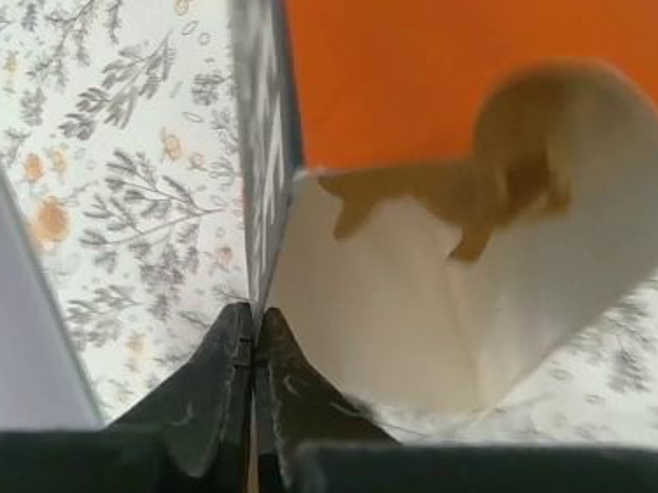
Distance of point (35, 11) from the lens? Around 40.8 cm.
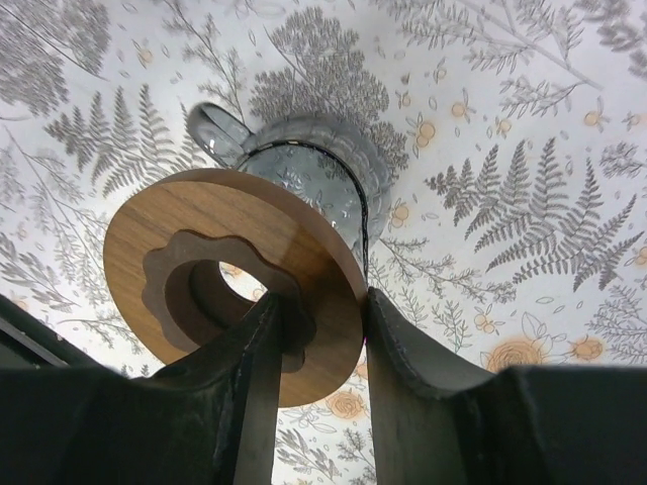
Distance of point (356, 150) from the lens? Around 27.4 cm.
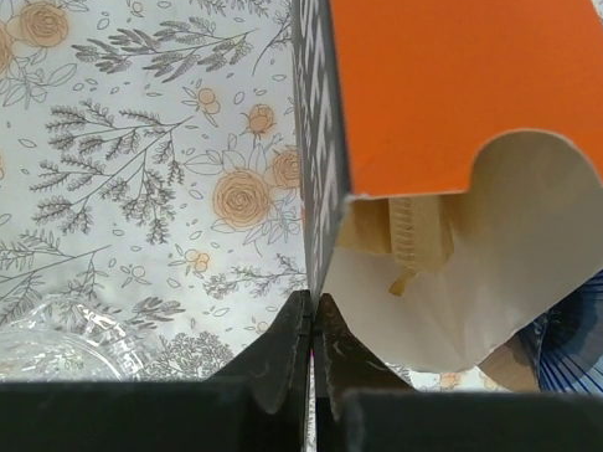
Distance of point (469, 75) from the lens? Around 7.9 cm.
